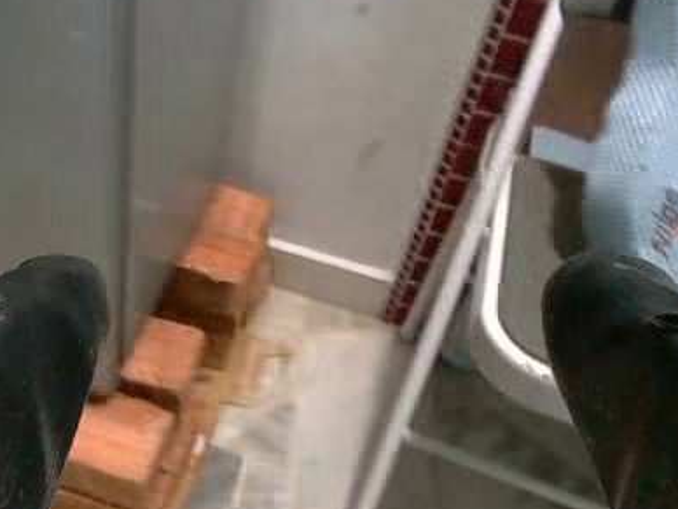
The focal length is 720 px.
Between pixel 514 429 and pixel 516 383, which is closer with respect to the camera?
pixel 516 383

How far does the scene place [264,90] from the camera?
95.2cm

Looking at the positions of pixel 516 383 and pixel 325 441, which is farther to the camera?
pixel 325 441

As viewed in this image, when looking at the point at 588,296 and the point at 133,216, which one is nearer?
the point at 588,296

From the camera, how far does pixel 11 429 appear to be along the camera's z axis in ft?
0.216

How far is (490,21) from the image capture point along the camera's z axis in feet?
2.828

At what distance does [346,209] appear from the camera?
3.436 feet

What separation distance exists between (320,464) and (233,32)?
0.557m

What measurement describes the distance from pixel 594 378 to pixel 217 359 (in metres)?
0.921

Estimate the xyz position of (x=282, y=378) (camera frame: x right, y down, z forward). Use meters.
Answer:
(-0.084, 0.180, 1.022)

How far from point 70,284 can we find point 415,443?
2.521 ft

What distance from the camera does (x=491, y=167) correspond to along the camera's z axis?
29.35 inches

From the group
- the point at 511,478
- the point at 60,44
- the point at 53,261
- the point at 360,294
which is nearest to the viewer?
the point at 53,261

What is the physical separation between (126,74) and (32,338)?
43.8 centimetres

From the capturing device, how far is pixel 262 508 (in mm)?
868

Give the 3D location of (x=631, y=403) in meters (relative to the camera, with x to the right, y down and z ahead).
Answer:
(0.032, 0.016, 0.081)

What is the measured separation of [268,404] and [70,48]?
63.6 centimetres

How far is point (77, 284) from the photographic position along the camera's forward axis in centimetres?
9.0

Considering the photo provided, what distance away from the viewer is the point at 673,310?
79 mm

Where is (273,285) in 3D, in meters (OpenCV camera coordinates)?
(-0.108, 0.051, 1.143)

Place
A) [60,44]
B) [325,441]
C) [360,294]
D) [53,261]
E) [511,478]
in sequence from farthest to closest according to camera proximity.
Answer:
[360,294] > [325,441] > [511,478] > [60,44] > [53,261]

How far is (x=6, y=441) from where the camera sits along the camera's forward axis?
6.5cm

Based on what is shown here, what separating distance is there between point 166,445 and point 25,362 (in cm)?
71.2
